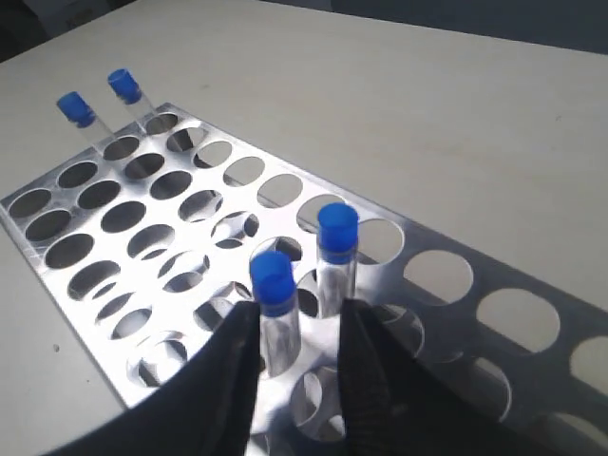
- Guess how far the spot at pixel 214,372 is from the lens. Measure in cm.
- That's 8.1 cm.
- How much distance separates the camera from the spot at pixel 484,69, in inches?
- Approximately 16.0 in.
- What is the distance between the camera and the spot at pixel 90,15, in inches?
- That's 54.5 in.
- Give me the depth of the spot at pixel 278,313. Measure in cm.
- The spot at pixel 278,313 sits about 12.8 cm away.
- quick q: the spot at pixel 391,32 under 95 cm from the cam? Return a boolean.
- true
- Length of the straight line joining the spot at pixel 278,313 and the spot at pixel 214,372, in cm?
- I get 4.8 cm.
